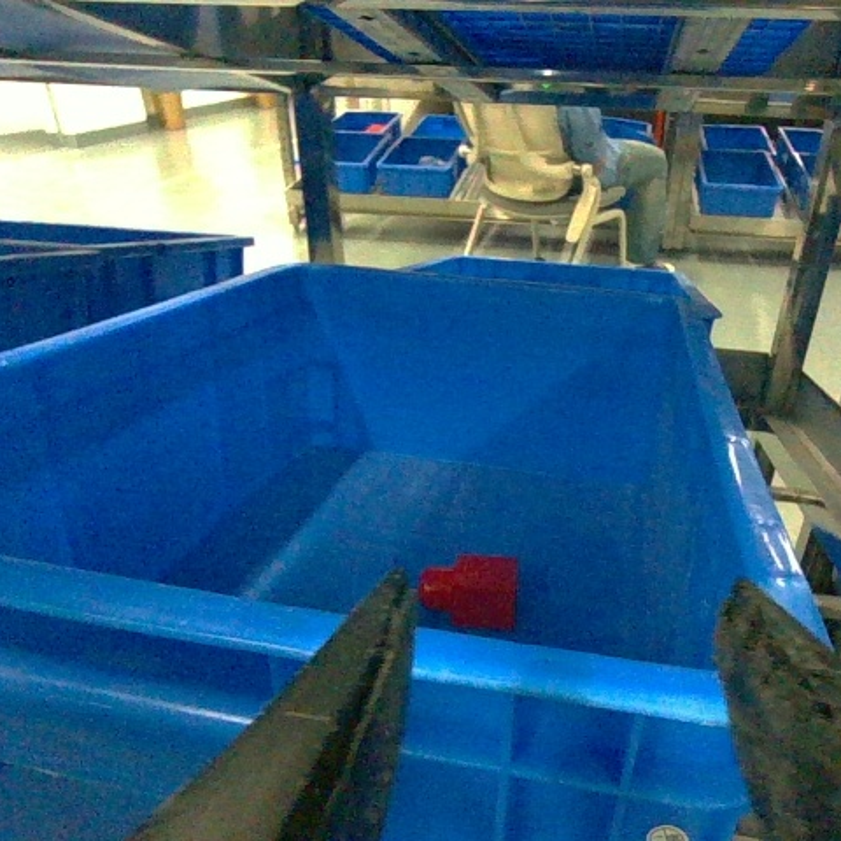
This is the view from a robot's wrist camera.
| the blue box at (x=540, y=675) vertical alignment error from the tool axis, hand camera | down 2 inches |
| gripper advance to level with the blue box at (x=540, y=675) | 1 inch |
